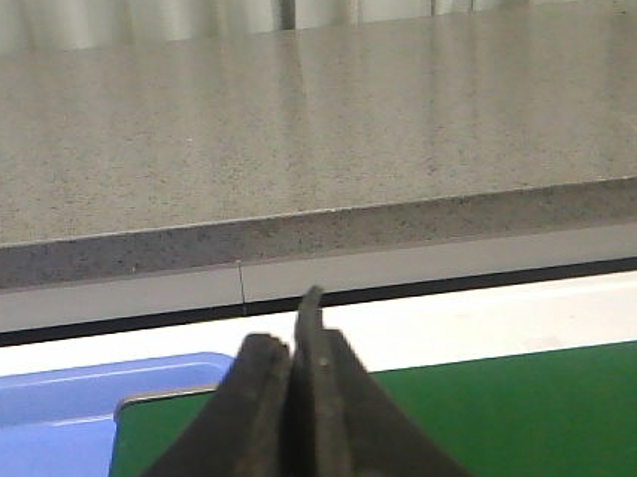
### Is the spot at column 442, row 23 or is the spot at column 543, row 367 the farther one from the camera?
the spot at column 442, row 23

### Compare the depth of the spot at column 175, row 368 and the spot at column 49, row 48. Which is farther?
the spot at column 49, row 48

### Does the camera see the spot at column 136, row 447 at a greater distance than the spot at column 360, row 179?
nope

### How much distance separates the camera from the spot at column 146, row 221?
595mm

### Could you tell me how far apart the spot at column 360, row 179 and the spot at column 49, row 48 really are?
740mm

